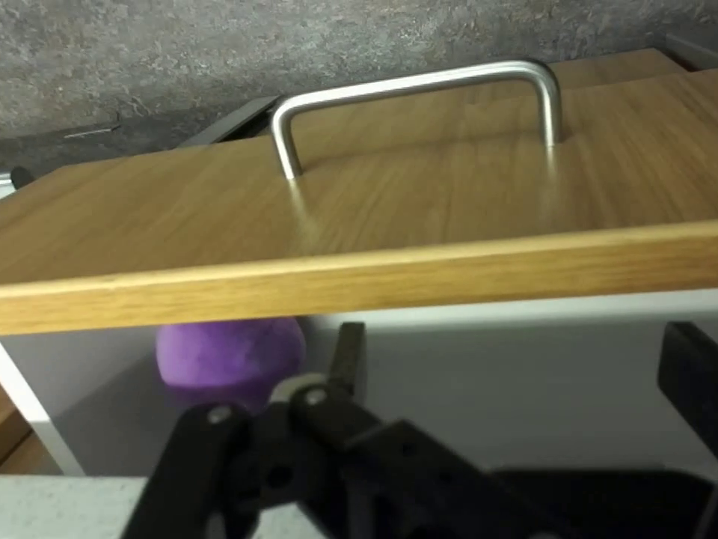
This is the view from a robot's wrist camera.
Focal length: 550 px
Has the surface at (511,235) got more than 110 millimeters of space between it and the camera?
Yes
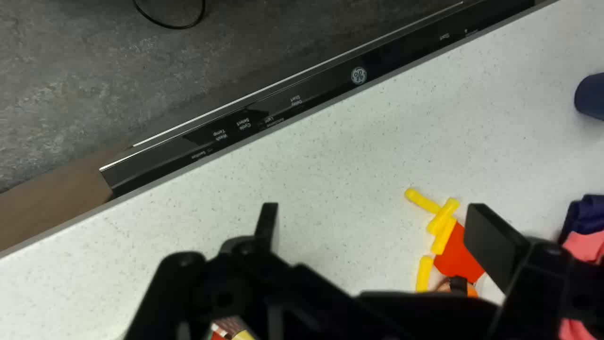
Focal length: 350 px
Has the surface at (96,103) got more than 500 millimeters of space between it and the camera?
Yes
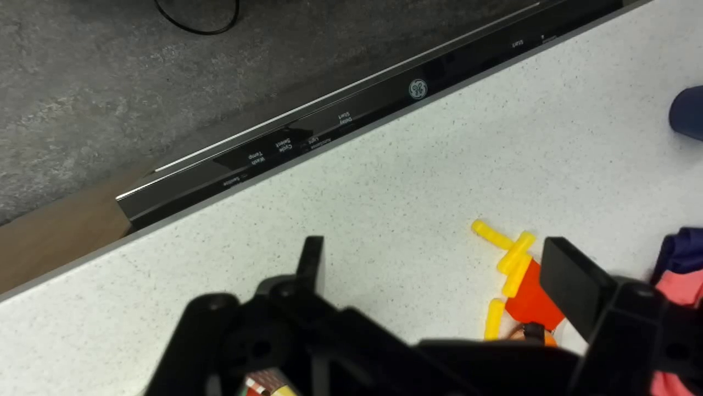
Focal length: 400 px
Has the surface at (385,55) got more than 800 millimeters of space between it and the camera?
Yes
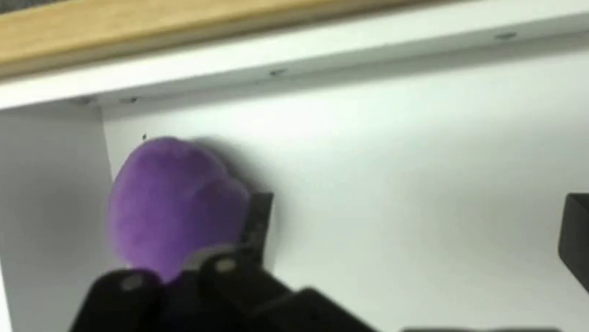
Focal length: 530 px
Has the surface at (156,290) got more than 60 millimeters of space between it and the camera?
Yes
